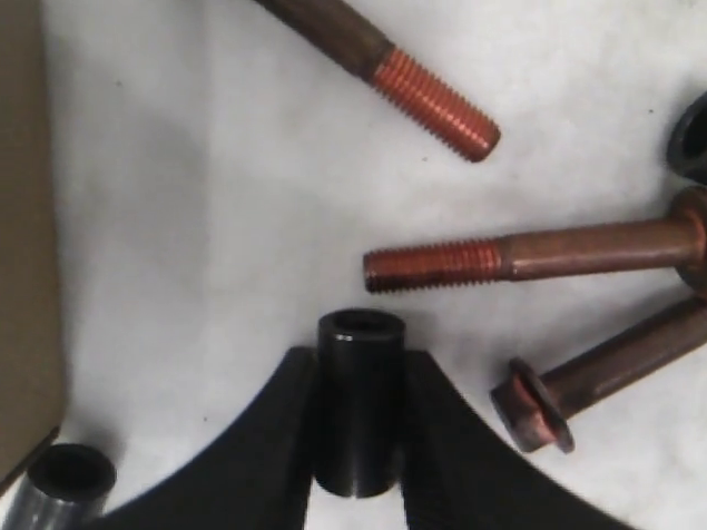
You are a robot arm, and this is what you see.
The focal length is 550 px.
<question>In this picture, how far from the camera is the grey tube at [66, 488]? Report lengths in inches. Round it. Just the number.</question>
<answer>5</answer>
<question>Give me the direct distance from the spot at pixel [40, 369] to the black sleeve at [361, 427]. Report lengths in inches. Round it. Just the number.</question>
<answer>3</answer>
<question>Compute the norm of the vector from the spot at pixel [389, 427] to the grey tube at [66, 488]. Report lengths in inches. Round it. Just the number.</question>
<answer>3</answer>
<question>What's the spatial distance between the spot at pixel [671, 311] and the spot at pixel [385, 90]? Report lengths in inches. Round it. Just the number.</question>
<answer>3</answer>
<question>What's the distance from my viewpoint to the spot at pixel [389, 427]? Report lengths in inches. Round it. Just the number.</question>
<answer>4</answer>
